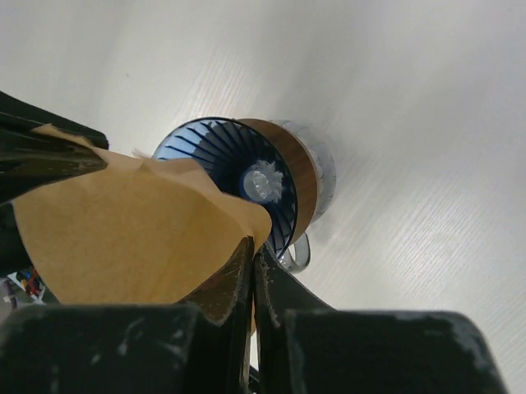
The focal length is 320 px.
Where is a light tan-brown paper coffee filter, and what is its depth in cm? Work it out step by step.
Position in the image: (140, 230)
Endpoints: (45, 283), (208, 176)
Size in pixels = sqrt((208 - 45)^2 + (283 - 176)^2) = 195 px
True size ≈ 9.2 cm
Distance from the camera = focal length * true size / size in pixels = 320 * 9.2 / 195 = 15.1 cm
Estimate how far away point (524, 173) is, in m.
0.26
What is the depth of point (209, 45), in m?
0.33
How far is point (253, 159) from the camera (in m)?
0.23
